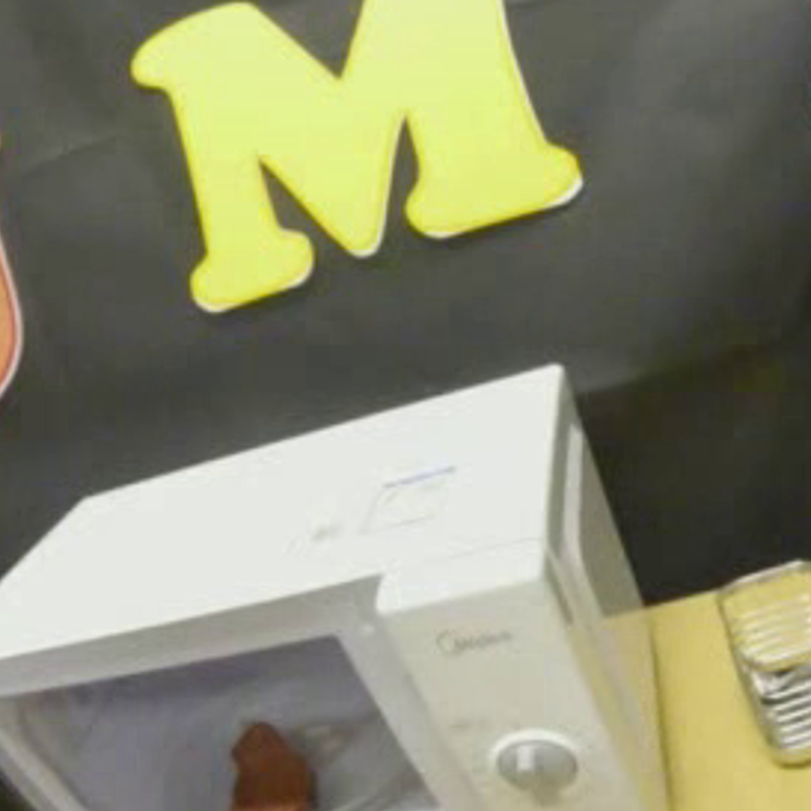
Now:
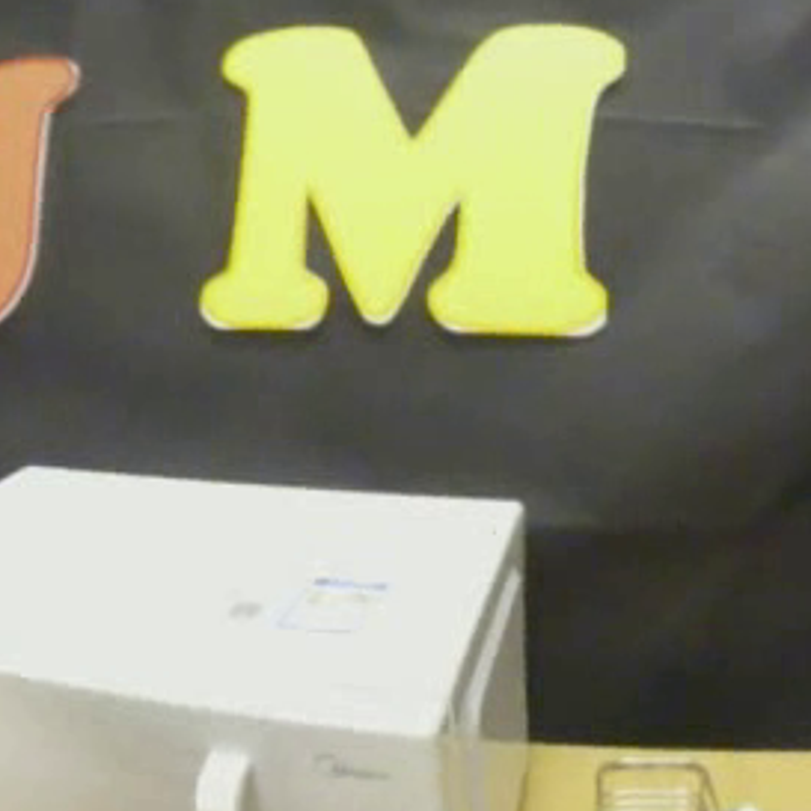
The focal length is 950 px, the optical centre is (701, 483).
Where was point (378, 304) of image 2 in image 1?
[361, 236]
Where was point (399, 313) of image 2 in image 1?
[384, 238]
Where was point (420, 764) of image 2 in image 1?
[537, 612]
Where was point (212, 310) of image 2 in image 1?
[205, 297]
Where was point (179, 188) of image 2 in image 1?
[132, 198]
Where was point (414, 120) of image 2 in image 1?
[334, 60]
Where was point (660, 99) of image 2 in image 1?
out of view
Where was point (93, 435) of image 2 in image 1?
[132, 452]
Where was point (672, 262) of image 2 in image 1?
[627, 109]
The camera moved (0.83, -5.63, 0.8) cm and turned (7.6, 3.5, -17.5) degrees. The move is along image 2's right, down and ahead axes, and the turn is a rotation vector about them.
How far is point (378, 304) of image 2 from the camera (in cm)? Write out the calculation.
In image 1: (361, 236)
Lens distortion: too large to triangulate
Estimated depth: about 78.2 cm
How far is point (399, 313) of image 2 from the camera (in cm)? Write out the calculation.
In image 1: (384, 238)
Lens distortion: too large to triangulate
Estimated depth: about 78.0 cm
